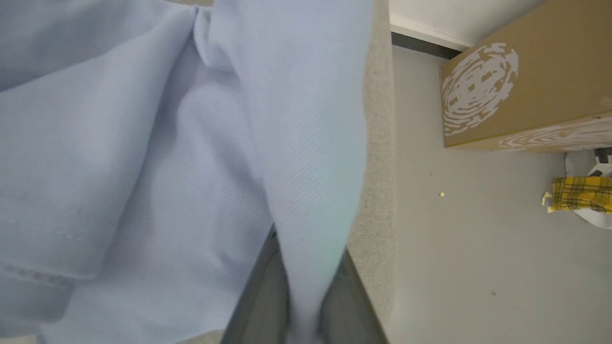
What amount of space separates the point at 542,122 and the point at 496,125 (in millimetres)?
99

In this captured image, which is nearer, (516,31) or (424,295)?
(516,31)

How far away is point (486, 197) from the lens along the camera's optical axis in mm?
697

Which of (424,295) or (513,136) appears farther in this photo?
(424,295)

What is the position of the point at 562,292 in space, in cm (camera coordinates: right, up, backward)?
(87.9, -35.7, -75.9)

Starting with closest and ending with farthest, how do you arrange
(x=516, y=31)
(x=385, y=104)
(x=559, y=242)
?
(x=385, y=104) → (x=516, y=31) → (x=559, y=242)

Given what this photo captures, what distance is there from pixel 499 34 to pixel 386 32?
493 mm

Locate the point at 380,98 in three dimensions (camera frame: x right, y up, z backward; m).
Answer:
(0.068, 0.084, -0.216)

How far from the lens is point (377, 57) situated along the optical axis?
0.21m

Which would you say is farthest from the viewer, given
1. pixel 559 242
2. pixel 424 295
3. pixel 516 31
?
pixel 559 242

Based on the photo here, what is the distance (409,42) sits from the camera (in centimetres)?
61.7

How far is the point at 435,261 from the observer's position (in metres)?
0.63

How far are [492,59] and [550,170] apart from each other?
534mm

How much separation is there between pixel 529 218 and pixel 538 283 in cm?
21.5

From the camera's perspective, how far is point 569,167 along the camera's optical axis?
0.75 metres

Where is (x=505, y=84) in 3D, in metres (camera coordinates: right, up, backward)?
(0.443, 0.234, -0.508)

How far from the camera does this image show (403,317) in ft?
1.95

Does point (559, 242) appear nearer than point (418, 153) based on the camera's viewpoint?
No

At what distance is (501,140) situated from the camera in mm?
560

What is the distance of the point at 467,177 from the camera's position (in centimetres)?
68.5

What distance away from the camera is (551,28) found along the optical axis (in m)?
0.42

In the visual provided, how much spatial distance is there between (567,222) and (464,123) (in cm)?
61.5

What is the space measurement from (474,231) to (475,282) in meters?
0.14
